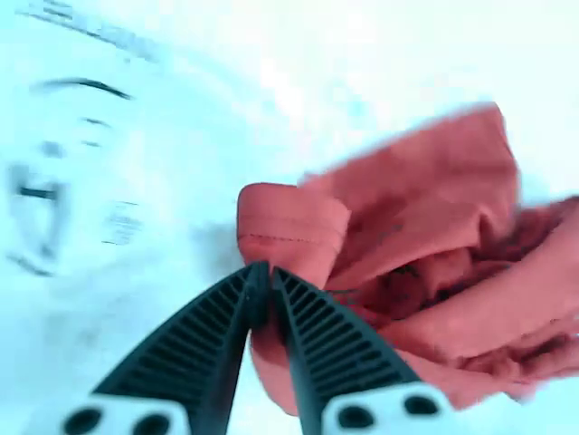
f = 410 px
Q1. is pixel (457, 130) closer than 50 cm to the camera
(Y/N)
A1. Y.

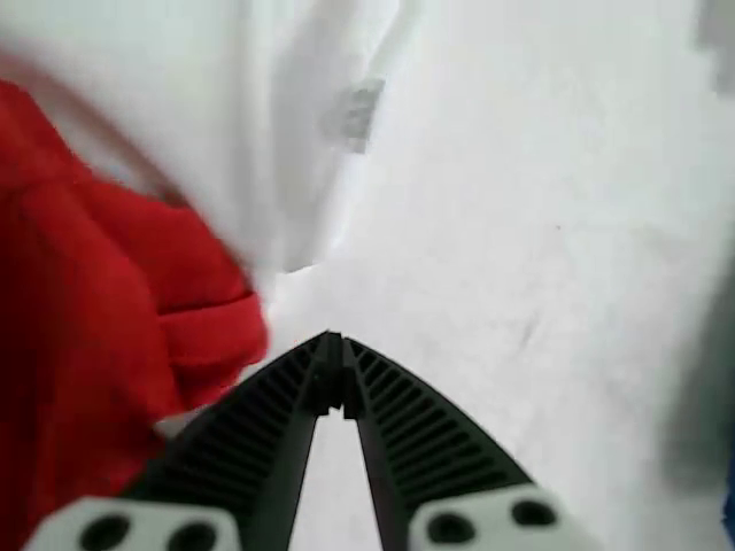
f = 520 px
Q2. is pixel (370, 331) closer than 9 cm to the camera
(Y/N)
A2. N.

